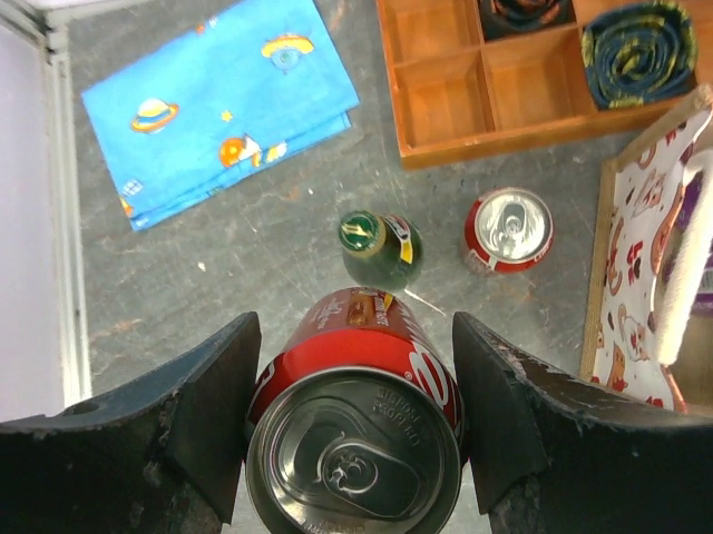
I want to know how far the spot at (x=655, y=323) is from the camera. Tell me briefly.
It's about 0.259 m away.
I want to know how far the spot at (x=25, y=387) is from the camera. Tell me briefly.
It's about 0.475 m away.
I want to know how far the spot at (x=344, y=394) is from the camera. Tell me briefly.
It's about 0.106 m away.
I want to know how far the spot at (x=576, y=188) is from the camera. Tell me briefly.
It's about 0.413 m away.
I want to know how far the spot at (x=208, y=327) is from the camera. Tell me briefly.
It's about 0.463 m away.
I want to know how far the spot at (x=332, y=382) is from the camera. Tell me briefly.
It's about 0.106 m away.
